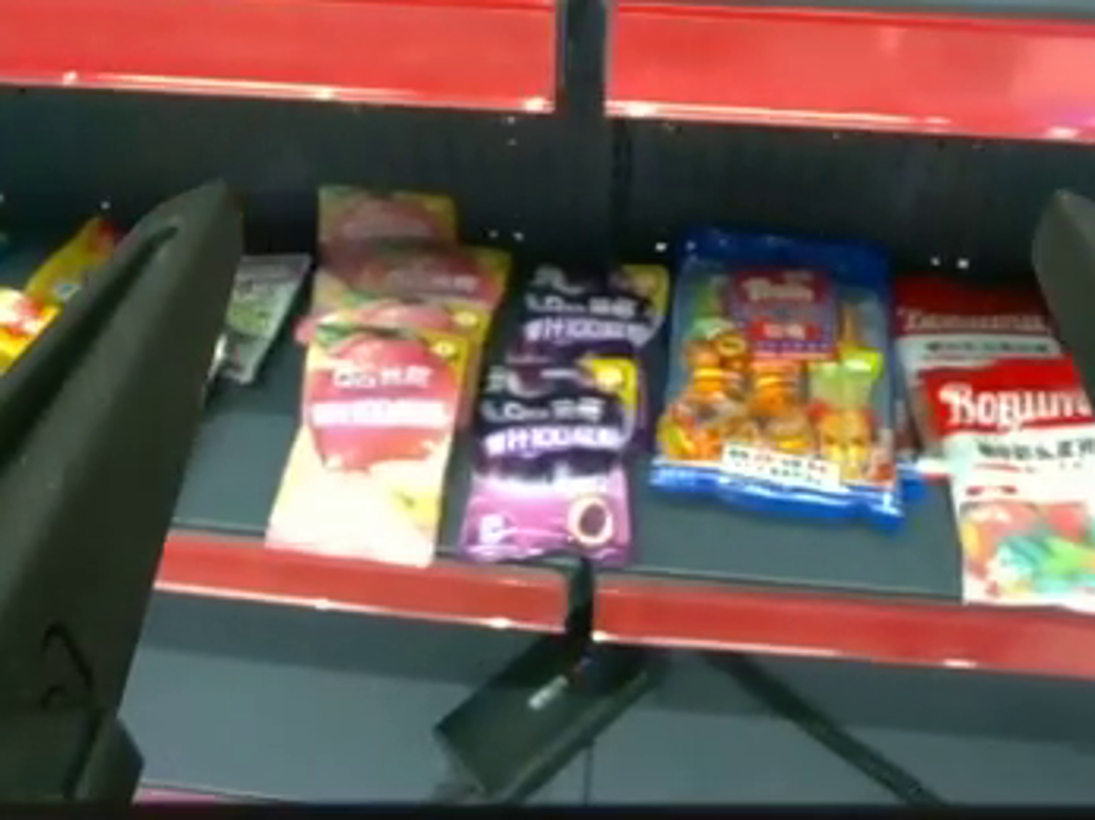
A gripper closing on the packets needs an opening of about 11.9 centimeters.
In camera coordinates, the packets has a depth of 71.4 centimeters.
